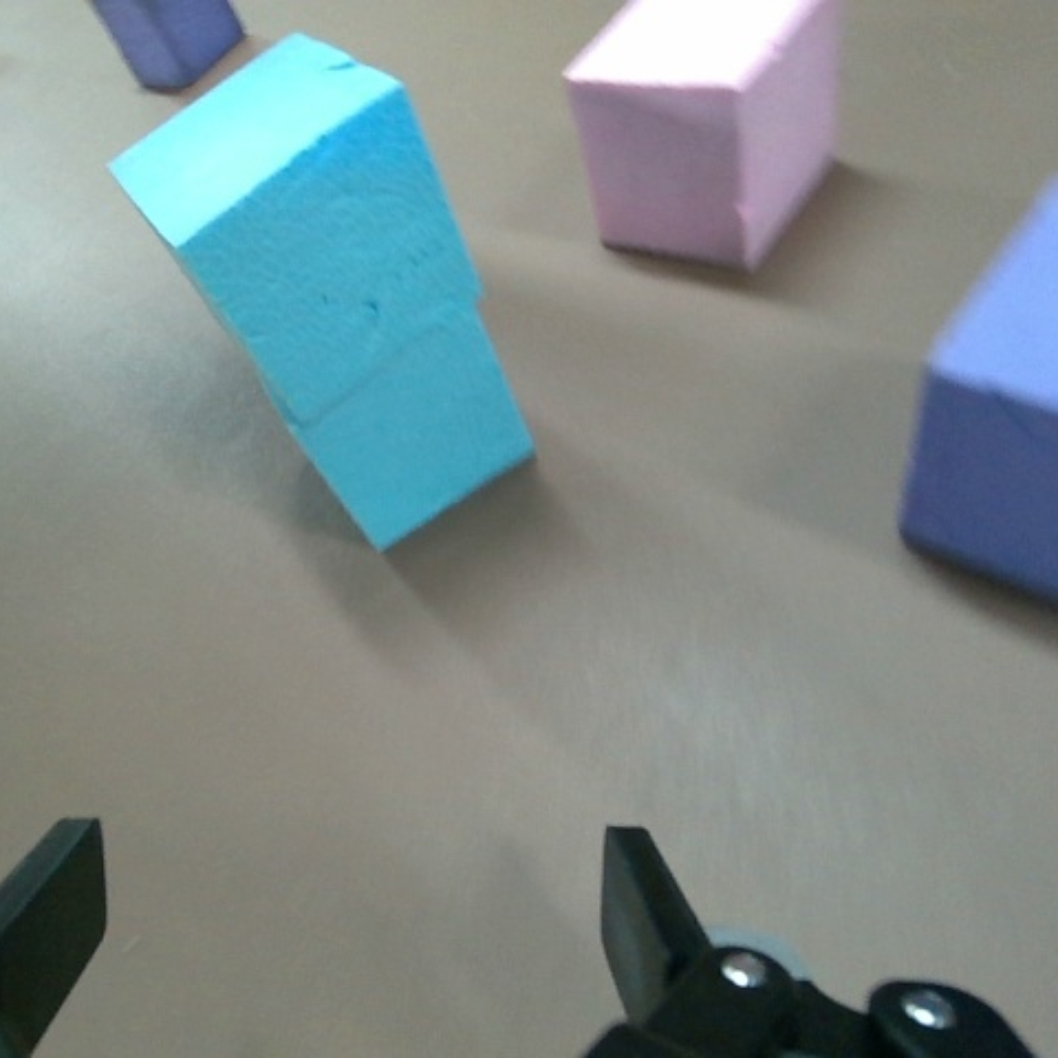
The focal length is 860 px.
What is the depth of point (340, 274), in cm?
20.3
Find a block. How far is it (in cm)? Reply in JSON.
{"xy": [704, 100], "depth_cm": 24.8}
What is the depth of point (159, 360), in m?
0.390
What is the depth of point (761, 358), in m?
0.266
